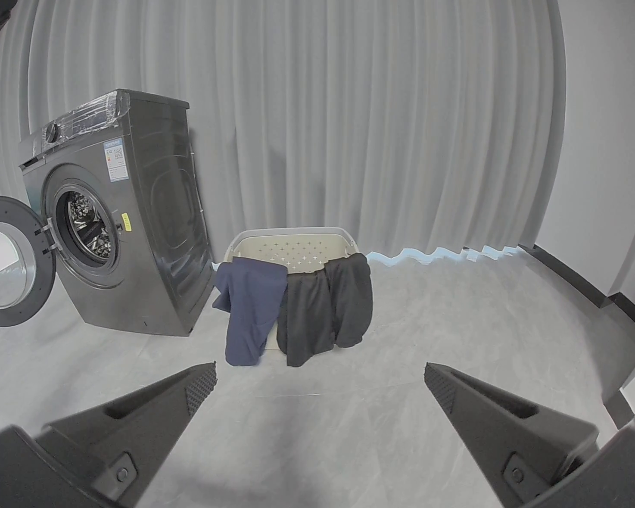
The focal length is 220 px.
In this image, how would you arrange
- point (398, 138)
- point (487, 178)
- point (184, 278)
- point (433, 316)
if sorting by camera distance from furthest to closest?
point (487, 178), point (398, 138), point (433, 316), point (184, 278)

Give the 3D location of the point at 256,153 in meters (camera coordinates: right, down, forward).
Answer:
(-0.294, -0.485, 1.006)

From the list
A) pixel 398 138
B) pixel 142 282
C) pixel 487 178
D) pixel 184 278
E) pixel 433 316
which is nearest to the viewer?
pixel 142 282

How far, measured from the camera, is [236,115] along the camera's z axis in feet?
2.817

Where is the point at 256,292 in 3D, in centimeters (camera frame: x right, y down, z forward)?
(-15.6, 9.9, 55.9)

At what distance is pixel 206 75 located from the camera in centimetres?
79.0

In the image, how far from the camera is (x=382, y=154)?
40.29 inches

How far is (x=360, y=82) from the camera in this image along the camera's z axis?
2.829 feet

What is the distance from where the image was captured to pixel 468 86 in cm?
85.9

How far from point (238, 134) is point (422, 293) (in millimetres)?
1133

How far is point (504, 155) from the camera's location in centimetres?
101.6

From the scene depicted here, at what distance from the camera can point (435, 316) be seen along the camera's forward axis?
88.0cm

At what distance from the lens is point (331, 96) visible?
2.803 feet

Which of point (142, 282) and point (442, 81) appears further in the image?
point (442, 81)

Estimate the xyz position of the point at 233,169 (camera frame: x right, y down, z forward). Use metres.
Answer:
(-0.415, -0.420, 1.031)

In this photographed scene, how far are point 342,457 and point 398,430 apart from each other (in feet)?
0.545

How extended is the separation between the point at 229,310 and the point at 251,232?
0.938ft

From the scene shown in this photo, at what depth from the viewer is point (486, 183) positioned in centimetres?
113.1

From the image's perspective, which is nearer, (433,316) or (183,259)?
(183,259)

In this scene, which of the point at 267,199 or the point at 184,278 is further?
the point at 267,199

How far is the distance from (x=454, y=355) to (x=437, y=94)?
116.0cm

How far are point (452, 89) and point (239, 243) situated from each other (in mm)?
1215

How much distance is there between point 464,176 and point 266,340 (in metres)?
1.295
